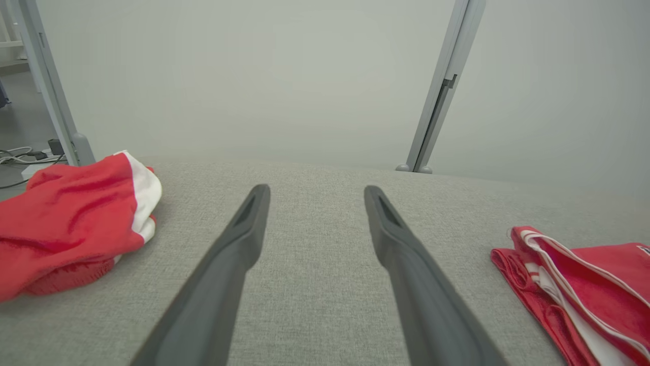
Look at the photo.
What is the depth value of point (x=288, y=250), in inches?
9.7 inches
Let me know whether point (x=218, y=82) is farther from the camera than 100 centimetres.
no
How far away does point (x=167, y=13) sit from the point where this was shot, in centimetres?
56.4 centimetres
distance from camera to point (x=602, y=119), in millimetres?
659 millimetres
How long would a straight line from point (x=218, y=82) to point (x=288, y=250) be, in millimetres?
554 millimetres
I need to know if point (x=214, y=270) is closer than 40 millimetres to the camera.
no
